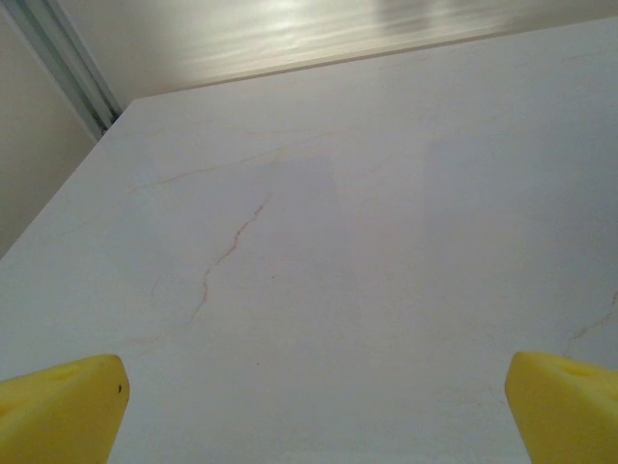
Query: What is the depth value of the spot at pixel (x=77, y=303)? [cm] Leave out the unit.
Result: 23.9
Query: What is the depth value of the spot at pixel (x=356, y=123)? [cm] Leave out the unit.
Result: 32.0
Query: What is the depth value of the spot at pixel (x=162, y=420)? [cm] Leave out the unit.
Result: 17.3
Query: What is the depth value of the spot at pixel (x=260, y=250)? [cm] Leave out the unit.
Result: 23.8
